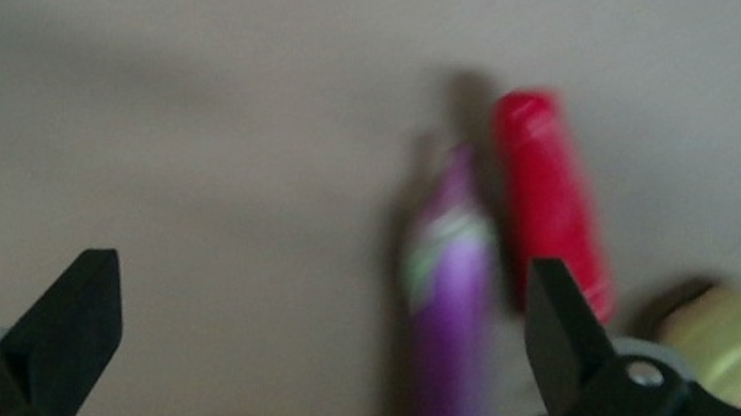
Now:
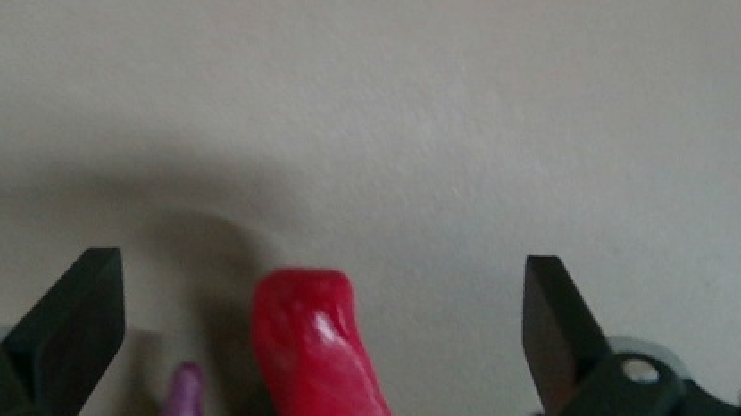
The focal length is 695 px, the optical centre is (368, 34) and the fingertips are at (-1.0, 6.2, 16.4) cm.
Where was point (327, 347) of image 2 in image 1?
[541, 134]
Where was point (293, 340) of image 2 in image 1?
[519, 132]
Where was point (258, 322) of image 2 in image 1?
[498, 121]
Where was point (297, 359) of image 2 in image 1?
[524, 141]
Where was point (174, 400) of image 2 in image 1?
[448, 170]
